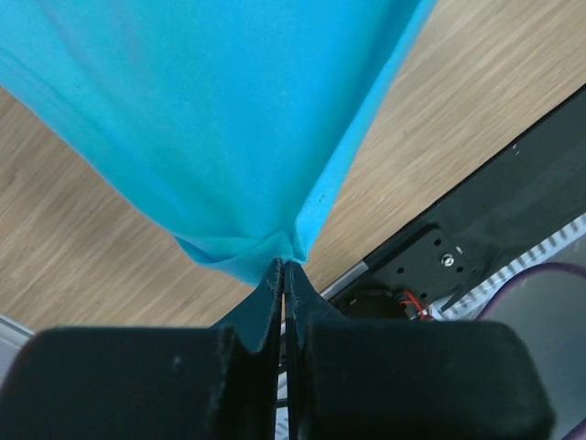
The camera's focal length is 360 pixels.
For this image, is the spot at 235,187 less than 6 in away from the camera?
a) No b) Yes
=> a)
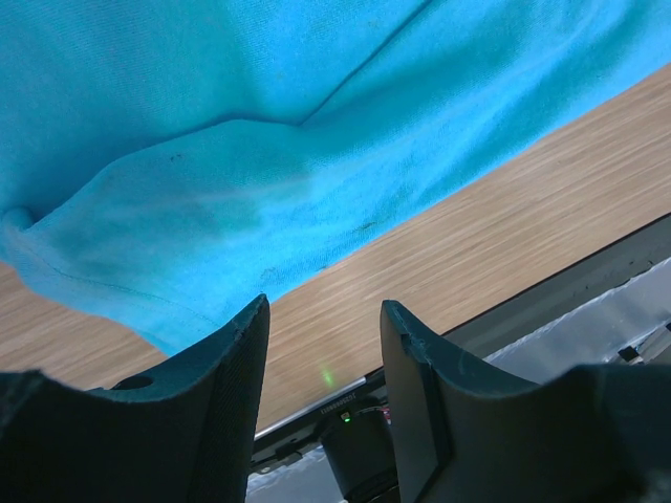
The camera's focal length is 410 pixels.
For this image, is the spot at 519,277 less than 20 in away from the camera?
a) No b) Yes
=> b)
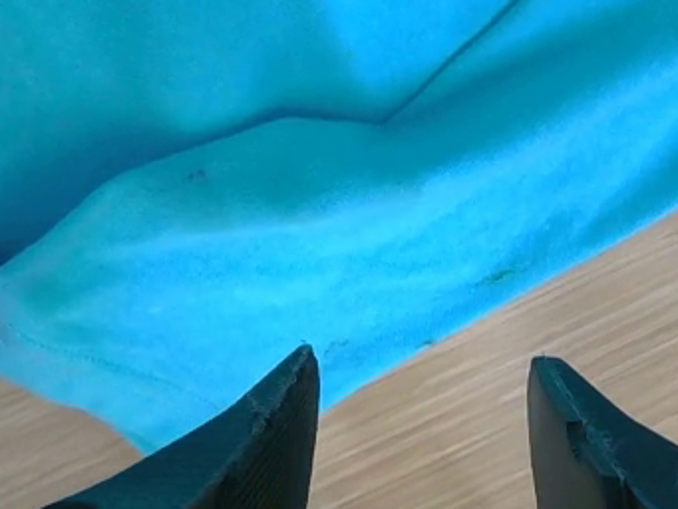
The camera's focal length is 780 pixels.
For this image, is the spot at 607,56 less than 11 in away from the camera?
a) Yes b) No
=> a)
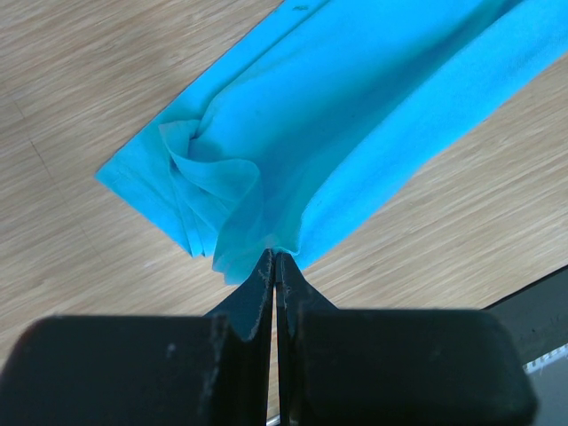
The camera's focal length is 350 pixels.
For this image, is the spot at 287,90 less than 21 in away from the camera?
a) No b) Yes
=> b)
